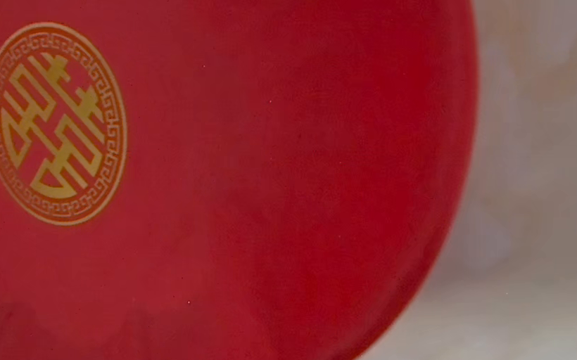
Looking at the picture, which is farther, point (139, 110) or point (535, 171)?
point (139, 110)

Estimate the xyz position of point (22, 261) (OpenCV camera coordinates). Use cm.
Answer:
(-9.1, 2.6, 16.8)

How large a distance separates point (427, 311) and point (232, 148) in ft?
0.212

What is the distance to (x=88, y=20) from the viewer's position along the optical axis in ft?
0.467

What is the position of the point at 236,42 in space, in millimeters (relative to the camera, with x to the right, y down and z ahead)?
(-13, -33, 124)

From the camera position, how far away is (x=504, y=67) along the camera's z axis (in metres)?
0.104

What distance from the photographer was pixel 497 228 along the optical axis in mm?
109

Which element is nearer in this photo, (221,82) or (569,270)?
(569,270)

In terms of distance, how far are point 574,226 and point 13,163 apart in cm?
16.7

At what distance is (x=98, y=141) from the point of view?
148 mm

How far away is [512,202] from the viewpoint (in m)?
0.107

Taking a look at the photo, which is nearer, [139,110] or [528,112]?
[528,112]

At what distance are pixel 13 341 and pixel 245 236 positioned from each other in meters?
0.099

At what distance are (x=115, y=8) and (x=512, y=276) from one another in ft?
0.411

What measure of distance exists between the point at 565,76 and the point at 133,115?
113 millimetres

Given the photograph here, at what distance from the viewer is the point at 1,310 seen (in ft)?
0.567

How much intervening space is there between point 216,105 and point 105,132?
40mm

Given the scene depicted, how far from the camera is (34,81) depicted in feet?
0.507

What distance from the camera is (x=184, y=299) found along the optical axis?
0.142 m

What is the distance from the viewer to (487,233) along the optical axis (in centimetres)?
11.0

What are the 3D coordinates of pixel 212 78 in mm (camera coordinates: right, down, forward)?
(-20, -25, 129)
